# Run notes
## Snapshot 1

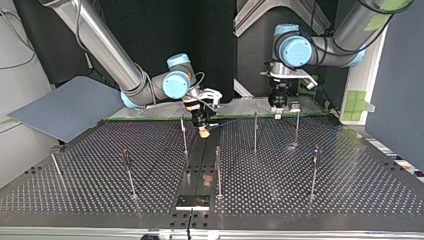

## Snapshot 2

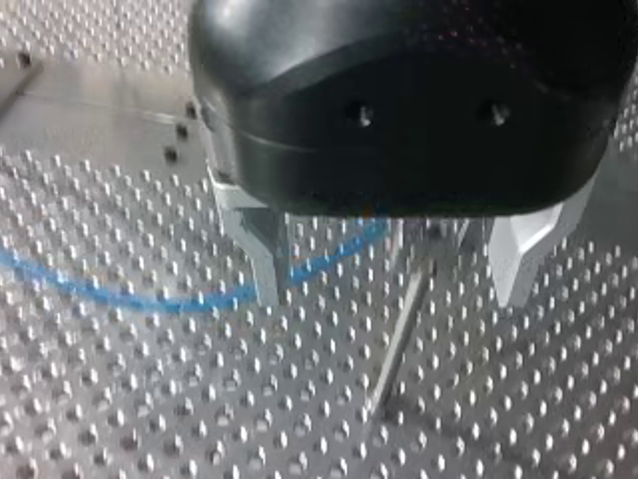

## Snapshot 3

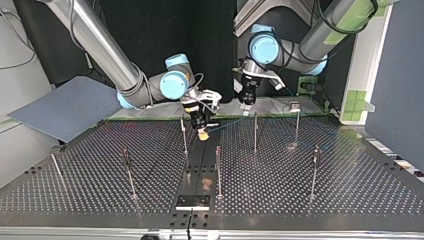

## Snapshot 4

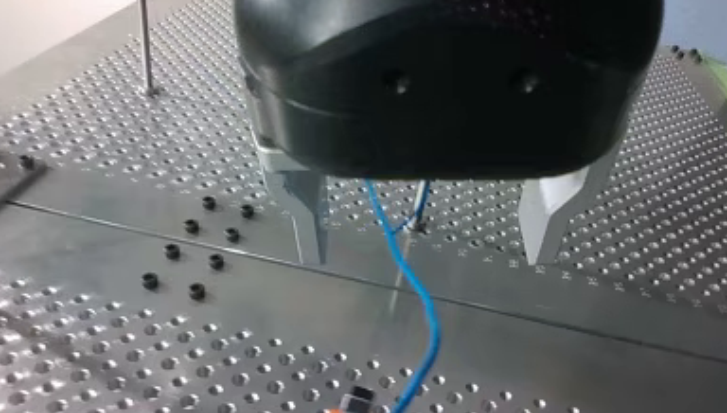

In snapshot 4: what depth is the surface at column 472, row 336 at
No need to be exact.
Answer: ~37 centimetres
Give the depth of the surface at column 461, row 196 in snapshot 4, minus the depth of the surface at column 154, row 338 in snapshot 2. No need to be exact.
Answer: 17 centimetres
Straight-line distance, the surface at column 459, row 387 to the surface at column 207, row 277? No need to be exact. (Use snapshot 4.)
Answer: ~17 centimetres
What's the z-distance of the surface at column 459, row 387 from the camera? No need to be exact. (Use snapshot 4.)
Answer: ~34 centimetres
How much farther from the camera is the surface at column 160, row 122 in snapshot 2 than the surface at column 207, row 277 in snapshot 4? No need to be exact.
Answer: 9 centimetres
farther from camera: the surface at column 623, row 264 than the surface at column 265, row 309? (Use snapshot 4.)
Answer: Yep
